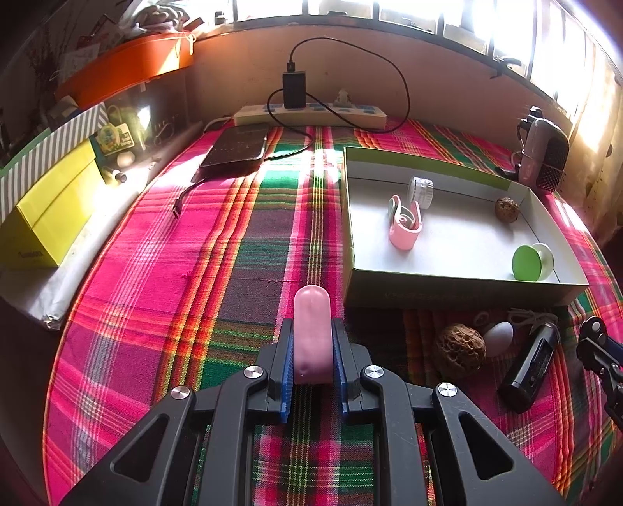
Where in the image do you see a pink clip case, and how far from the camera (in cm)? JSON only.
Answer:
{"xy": [405, 222], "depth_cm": 17.0}

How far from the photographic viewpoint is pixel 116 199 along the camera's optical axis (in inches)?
8.97

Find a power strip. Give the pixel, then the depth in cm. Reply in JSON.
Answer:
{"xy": [312, 114], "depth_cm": 33.0}

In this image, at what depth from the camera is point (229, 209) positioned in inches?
7.83

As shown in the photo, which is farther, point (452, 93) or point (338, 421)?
point (452, 93)

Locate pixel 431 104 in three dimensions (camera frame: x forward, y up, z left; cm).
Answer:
(38.6, 34.6, -25.9)

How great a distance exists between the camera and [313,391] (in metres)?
0.11

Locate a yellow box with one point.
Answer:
(51, 218)

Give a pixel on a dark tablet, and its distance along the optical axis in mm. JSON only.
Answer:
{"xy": [236, 150], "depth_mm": 253}

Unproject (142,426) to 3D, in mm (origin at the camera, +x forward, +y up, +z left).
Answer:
(46, -48, 50)

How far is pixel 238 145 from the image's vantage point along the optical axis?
263mm

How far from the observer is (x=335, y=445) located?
0.298 feet

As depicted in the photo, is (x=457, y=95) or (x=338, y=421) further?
(x=457, y=95)

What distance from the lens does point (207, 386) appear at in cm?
10.8

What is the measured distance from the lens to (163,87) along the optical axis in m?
0.27

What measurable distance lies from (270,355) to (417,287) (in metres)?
0.08

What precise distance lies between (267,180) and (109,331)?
0.20 m

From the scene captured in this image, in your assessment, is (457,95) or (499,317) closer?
(499,317)

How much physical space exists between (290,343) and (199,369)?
0.06 meters

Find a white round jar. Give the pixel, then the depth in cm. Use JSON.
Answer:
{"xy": [421, 192], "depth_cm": 18.0}

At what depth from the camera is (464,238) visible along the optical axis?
177 millimetres

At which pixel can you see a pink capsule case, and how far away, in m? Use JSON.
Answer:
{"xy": [312, 331], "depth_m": 0.104}
